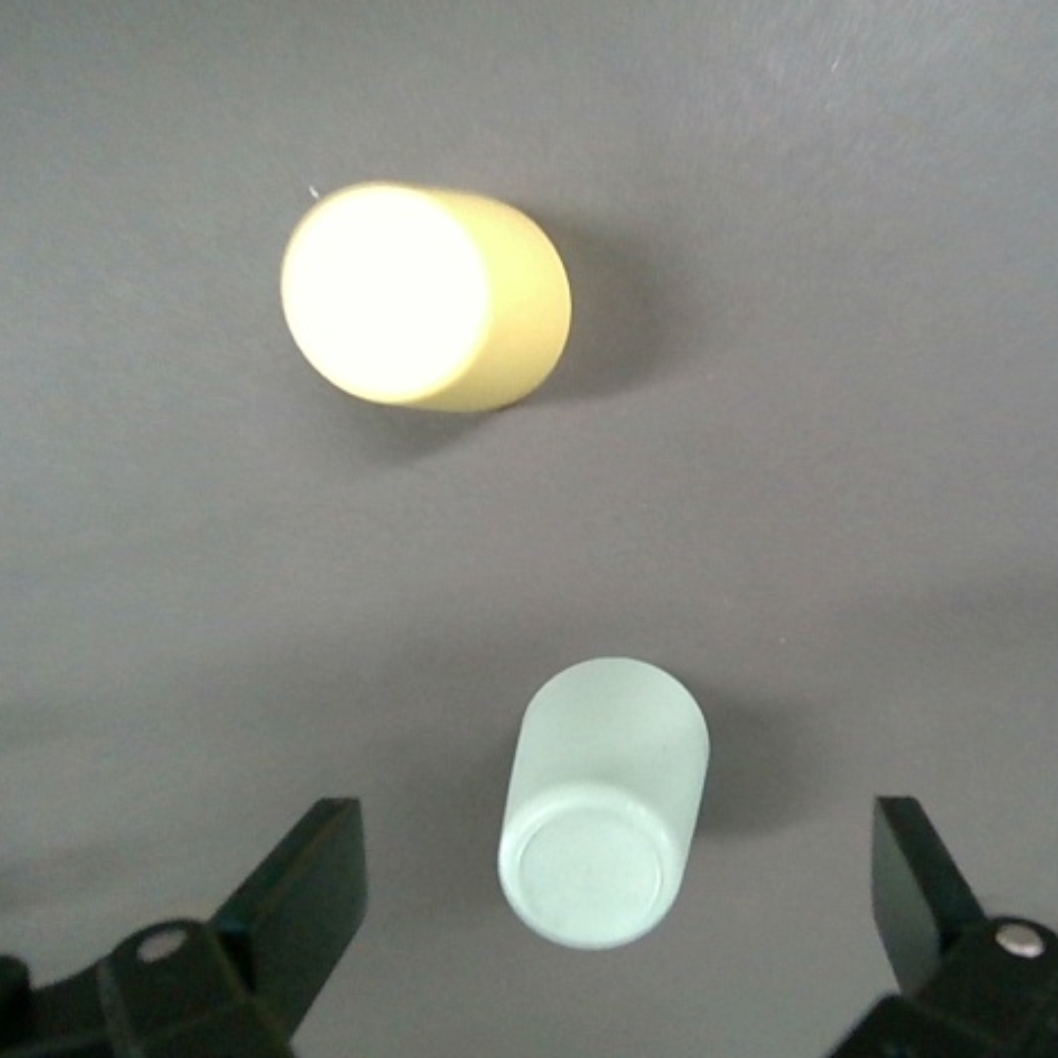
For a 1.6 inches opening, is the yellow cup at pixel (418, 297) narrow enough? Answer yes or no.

no

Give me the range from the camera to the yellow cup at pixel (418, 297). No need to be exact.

9 inches

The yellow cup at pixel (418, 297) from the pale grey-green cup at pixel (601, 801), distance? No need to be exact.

6 inches

